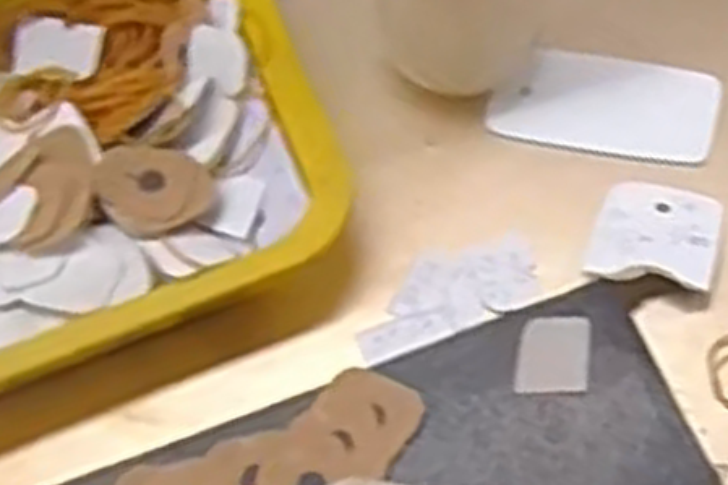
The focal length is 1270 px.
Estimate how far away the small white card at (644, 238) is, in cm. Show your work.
Endpoints: (592, 227), (722, 248)
True size: about 5.6 cm
Size in the image = sqrt((722 - 592)^2 + (248 - 227)^2) = 132 px
Depth = focal length * true size / size in the image = 1270 * 5.6 / 132 = 53.9 cm
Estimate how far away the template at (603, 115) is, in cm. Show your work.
Endpoints: (490, 102), (715, 136)
True size: about 10.5 cm
Size in the image = sqrt((715 - 490)^2 + (136 - 102)^2) = 228 px
Depth = focal length * true size / size in the image = 1270 * 10.5 / 228 = 58.5 cm
